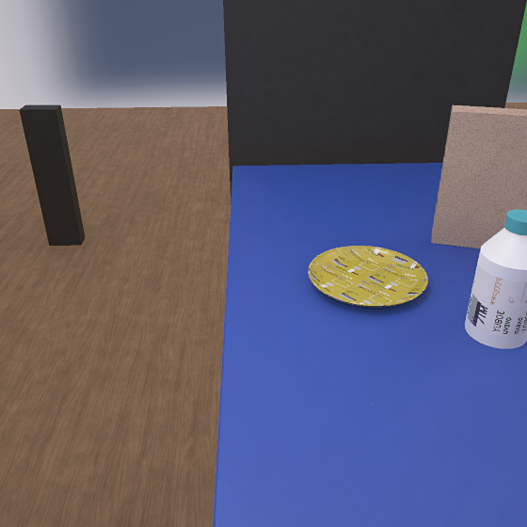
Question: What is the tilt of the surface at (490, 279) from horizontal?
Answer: ~90 degrees.

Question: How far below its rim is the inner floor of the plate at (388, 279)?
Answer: ~0.011 m.

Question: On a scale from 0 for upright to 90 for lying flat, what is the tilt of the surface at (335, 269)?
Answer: ~89 degrees.

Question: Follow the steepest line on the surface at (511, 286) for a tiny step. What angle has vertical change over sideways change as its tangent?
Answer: ~90 degrees.

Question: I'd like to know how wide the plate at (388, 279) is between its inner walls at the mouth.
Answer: ~0.139 m.

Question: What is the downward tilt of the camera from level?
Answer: ~30 degrees.

